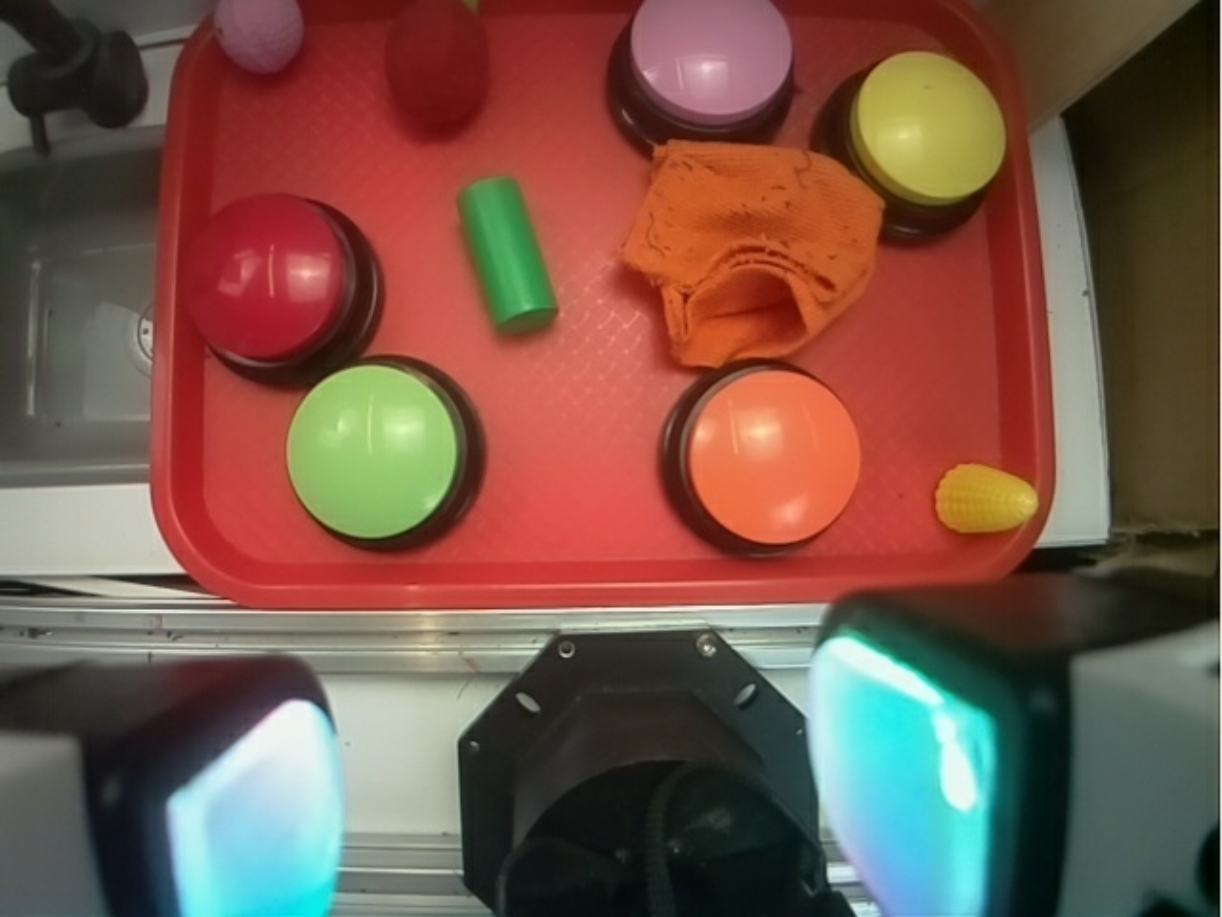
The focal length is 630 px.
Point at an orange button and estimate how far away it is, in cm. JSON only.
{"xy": [768, 455], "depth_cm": 25.5}
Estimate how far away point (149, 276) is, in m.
0.288
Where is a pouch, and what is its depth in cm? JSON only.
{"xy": [749, 249], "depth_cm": 25.6}
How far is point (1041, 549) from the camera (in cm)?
29.4
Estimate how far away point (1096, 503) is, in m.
0.296
